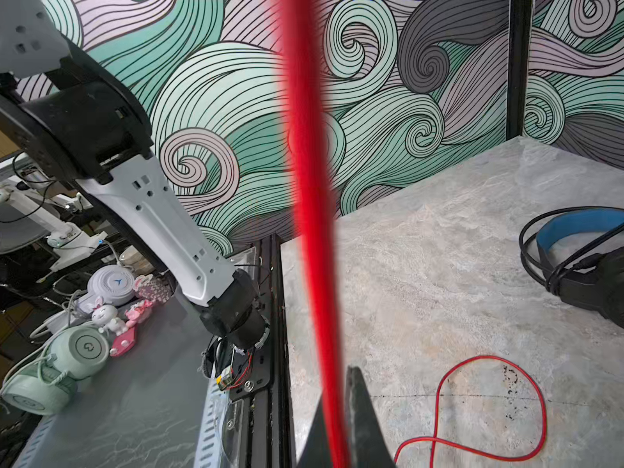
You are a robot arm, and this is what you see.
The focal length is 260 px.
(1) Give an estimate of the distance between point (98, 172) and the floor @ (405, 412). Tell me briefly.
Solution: Measured in 3D, the distance from point (98, 172) to the floor @ (405, 412) is 41.4 centimetres.
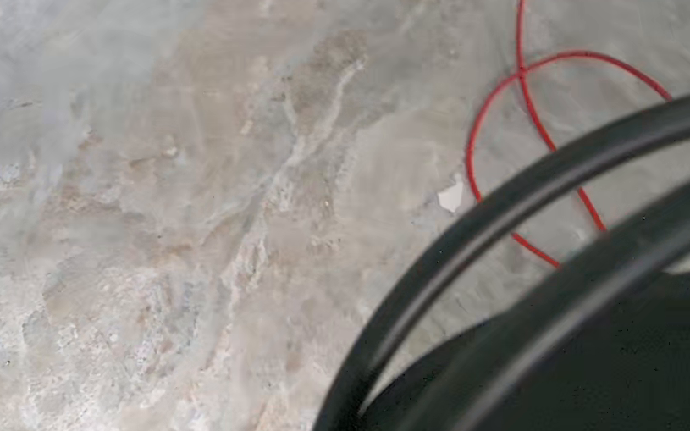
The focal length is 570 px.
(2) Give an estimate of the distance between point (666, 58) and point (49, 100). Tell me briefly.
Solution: Measured in 3D, the distance from point (666, 58) to point (49, 100) is 43.0 centimetres.
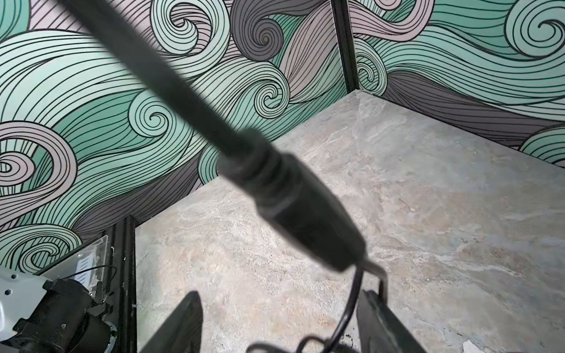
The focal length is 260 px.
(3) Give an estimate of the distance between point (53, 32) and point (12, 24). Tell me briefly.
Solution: Measured in 3D, the distance from point (53, 32) to point (12, 24) is 5.7 centimetres.
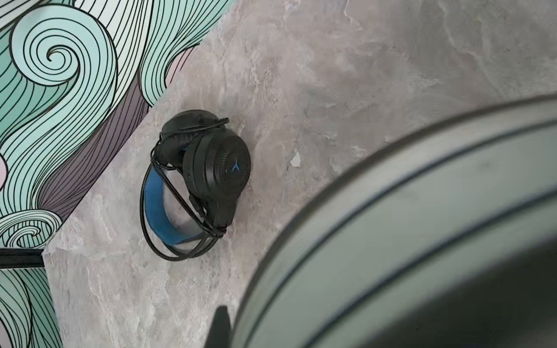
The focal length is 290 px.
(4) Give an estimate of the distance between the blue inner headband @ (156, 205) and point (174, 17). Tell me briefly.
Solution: Measured in 3D, the distance from the blue inner headband @ (156, 205) to point (174, 17) is 32.6 centimetres.
